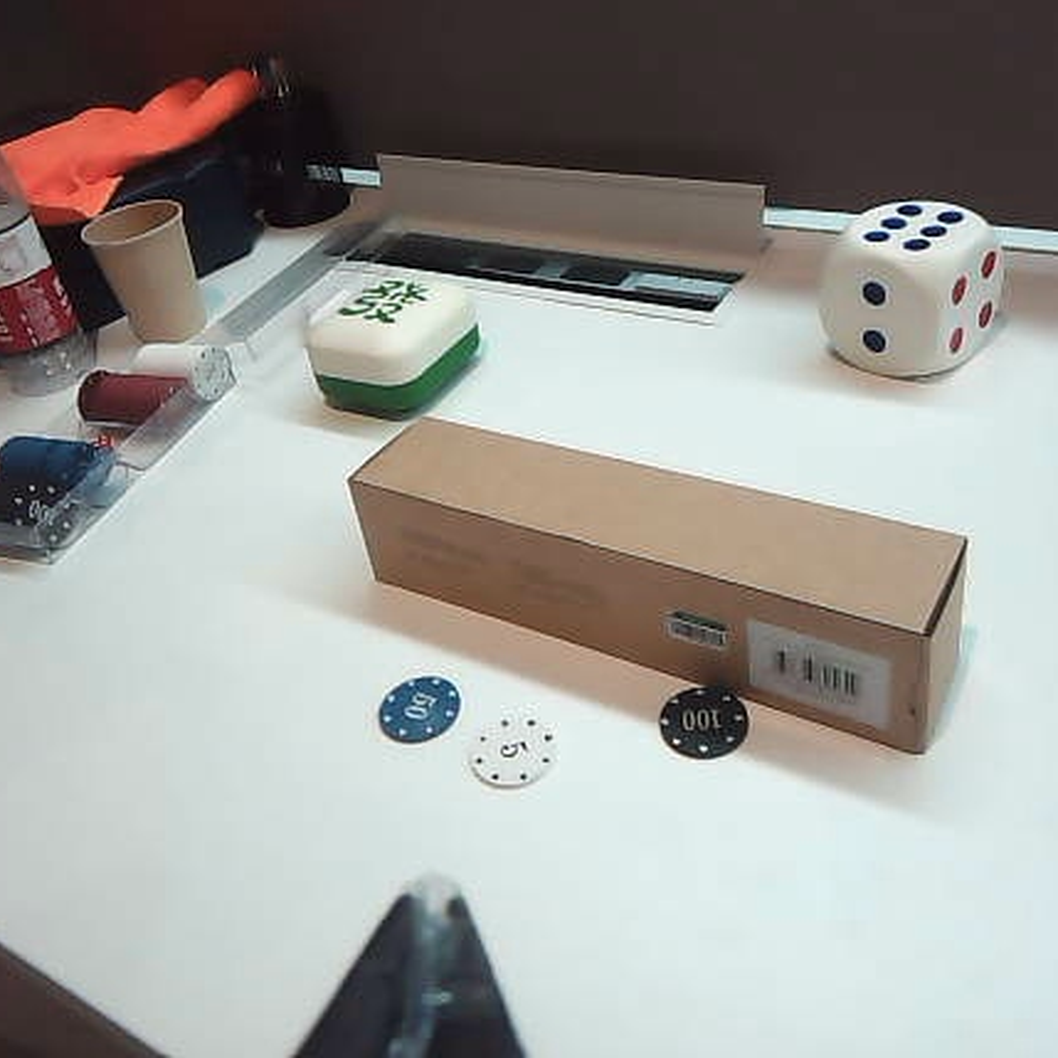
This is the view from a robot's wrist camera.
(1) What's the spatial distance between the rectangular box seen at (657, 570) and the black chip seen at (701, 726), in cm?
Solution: 7.1
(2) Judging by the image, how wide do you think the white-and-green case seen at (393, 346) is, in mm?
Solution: 116
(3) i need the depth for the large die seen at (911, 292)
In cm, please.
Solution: 64.3
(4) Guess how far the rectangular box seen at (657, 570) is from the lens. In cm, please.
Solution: 48.5
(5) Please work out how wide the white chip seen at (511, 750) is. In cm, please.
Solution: 3.8
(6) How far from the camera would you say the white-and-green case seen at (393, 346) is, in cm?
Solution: 70.3
